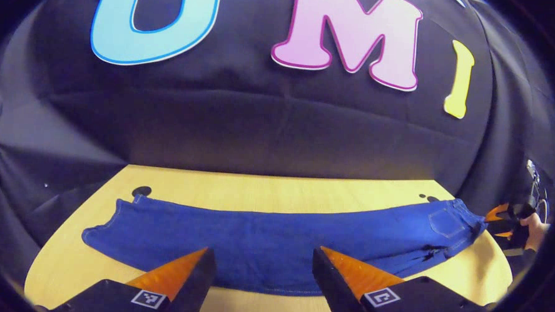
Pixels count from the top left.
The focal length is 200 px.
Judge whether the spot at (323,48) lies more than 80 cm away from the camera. no
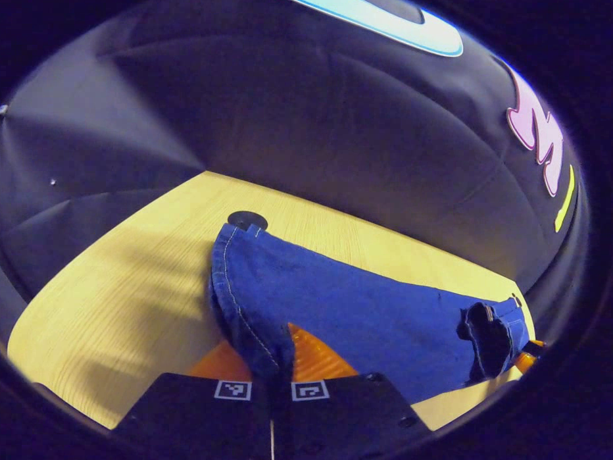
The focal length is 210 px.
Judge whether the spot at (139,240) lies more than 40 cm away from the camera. no
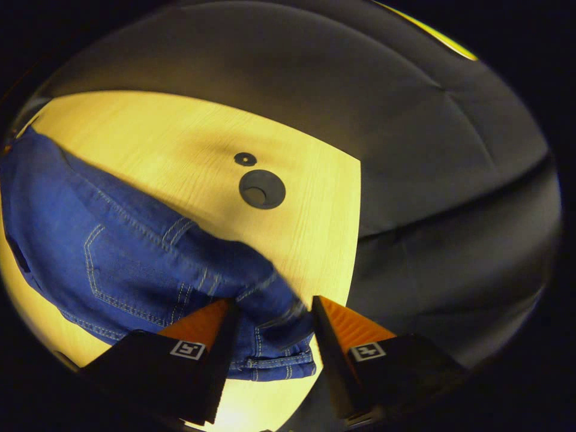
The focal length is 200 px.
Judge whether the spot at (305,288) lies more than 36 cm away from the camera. no
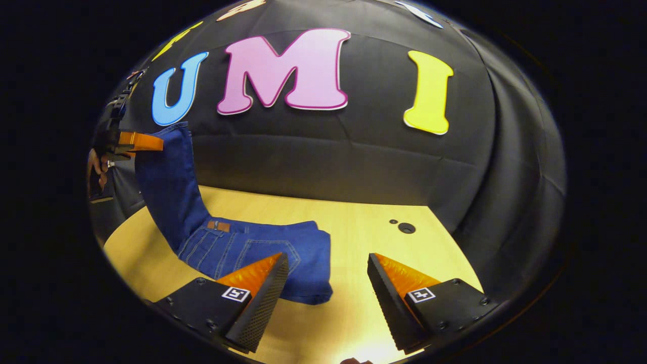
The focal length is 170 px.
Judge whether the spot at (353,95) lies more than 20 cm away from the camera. yes
